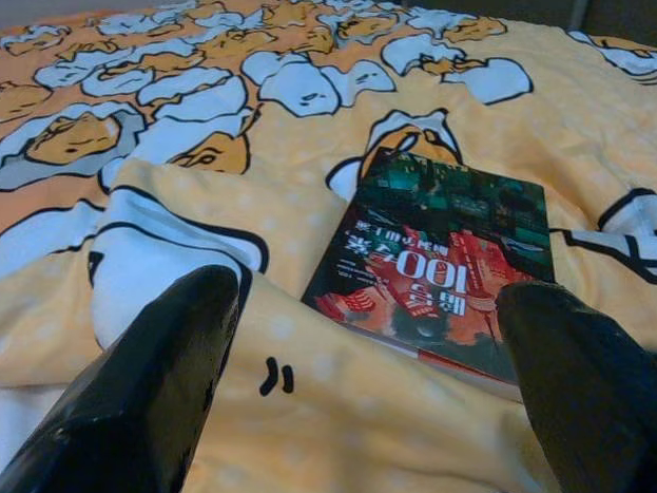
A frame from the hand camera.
the point at column 395, row 280 camera depth: 25 cm
est. distance the point at column 502, row 254 to the point at column 422, row 212: 6 cm
measured depth of the point at column 502, row 254: 27 cm
camera range to the point at column 292, row 145: 43 cm
